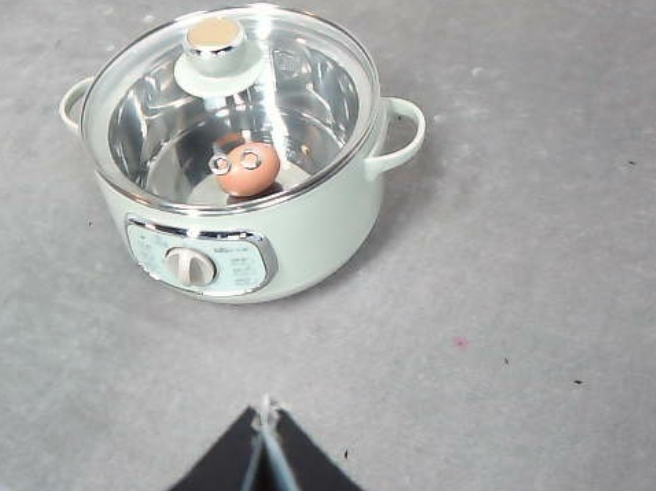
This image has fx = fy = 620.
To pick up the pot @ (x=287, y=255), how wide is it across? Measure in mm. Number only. 243
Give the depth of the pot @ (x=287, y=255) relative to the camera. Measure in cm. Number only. 47.3
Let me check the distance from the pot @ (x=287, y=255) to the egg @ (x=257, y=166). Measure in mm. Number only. 101
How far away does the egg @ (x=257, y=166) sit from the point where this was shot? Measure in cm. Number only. 52.9
